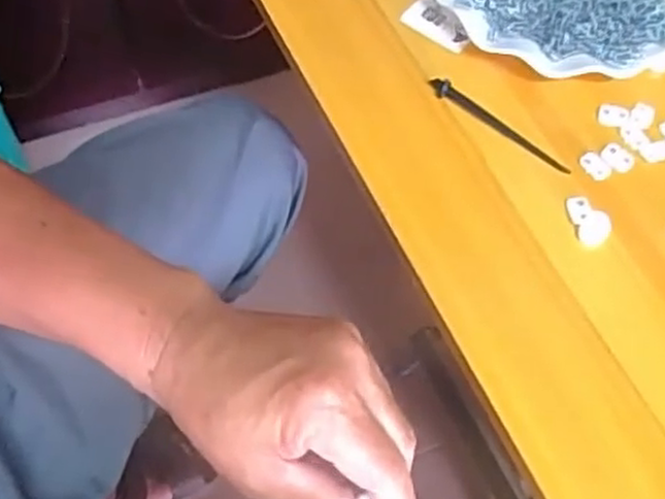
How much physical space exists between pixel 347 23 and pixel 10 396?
32.9 centimetres

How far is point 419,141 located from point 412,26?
0.317 feet

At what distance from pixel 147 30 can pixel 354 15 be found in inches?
20.60

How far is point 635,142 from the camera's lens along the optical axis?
0.49 meters

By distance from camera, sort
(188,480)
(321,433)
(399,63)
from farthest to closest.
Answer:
(188,480) → (399,63) → (321,433)

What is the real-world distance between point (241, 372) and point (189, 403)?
0.094ft

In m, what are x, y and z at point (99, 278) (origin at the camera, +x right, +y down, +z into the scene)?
(-0.105, 0.013, 0.341)

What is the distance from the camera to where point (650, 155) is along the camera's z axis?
485 millimetres

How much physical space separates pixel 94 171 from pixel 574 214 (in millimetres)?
327

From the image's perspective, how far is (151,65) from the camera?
1.00 metres

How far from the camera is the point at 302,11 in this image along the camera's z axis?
0.53m

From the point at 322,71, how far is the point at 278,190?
0.11 meters

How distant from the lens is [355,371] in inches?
12.35

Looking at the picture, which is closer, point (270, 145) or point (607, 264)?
point (607, 264)

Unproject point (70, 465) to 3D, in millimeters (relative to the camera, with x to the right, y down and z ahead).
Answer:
(-168, 138, 482)

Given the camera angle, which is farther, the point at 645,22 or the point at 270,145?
the point at 270,145

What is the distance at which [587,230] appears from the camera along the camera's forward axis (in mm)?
454

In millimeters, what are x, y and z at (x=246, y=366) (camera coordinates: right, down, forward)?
(-36, 49, 315)

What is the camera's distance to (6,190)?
35.6 centimetres

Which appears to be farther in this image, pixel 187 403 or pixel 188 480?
pixel 188 480

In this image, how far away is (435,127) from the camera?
493mm

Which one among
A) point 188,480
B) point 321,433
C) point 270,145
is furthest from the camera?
point 188,480

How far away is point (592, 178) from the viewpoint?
47.4 cm
